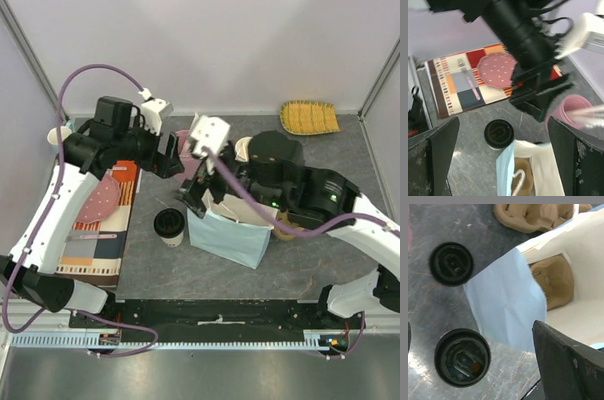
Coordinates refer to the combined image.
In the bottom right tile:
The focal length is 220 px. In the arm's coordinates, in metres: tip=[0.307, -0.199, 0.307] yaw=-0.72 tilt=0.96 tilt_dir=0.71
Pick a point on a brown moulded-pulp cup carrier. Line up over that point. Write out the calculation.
Brown moulded-pulp cup carrier: at (555, 280)
Going straight down, the gripper lands at: (443, 316)
Offset right in the image ≈ 0.237 m
Offset up in the image ≈ 0.075 m
Image right, in the arm's axes = (cos(yaw), sin(yaw)) = (cos(-0.72), sin(-0.72)) = (0.752, -0.659)
Image up, in the arm's axes = (-sin(yaw), cos(yaw)) = (0.659, 0.752)
Move = offset right * image right + offset up * image up = 0.237 * (0.752, -0.659) + 0.075 * (0.659, 0.752) = (0.228, -0.100) m
Goal = tip + move = (0.307, -0.199) + (0.228, -0.100) = (0.535, -0.299) m
Distance to move = sqrt(0.228^2 + (-0.100)^2) = 0.249 m
Already lined up (within 0.02 m)? 0.249 >= 0.02, so no
